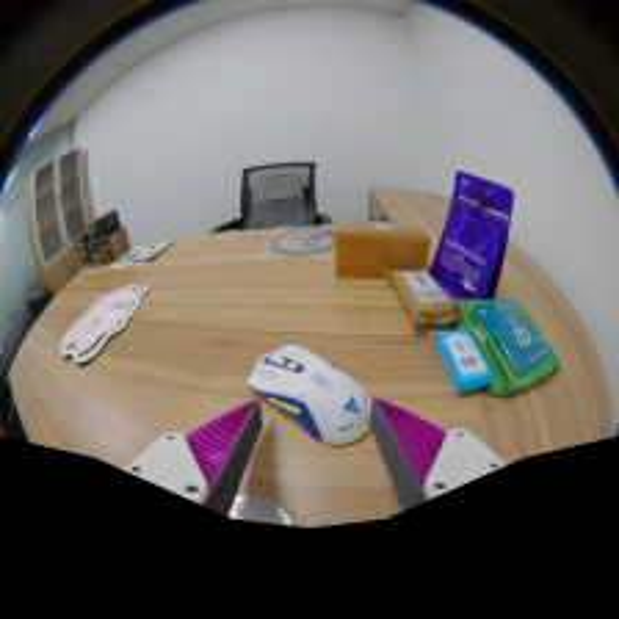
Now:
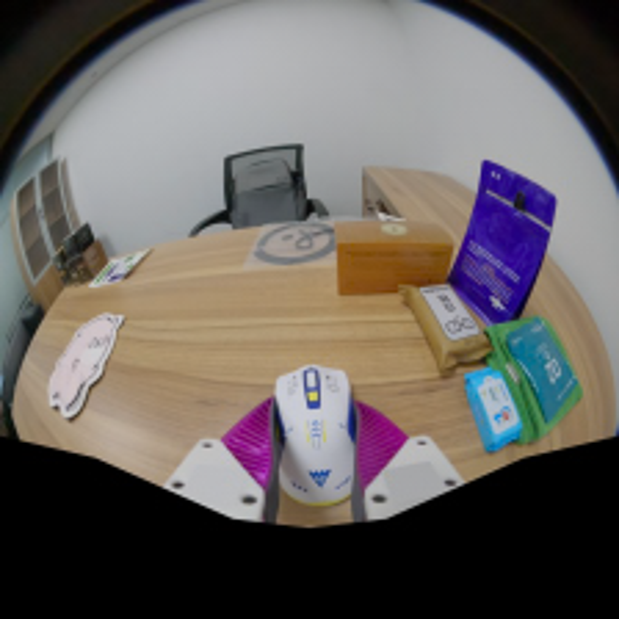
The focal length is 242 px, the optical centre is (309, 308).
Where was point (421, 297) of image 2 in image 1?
[401, 277]
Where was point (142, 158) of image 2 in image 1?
[163, 161]
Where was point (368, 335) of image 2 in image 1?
[357, 303]
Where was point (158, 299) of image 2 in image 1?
[182, 275]
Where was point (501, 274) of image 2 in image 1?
[470, 261]
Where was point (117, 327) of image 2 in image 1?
[142, 294]
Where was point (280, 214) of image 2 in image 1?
[291, 225]
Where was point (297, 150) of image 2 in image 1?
[310, 168]
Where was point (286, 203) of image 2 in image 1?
[297, 215]
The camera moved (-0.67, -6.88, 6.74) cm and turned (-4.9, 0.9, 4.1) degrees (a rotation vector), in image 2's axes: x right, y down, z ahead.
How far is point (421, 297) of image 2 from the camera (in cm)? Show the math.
Match in image 1: (401, 277)
Lens distortion: too large to triangulate
Estimated depth ≈ 25.2 cm
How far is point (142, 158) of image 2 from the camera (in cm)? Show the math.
Match in image 1: (163, 161)
Lens distortion: too large to triangulate
Estimated depth ≈ 120.8 cm
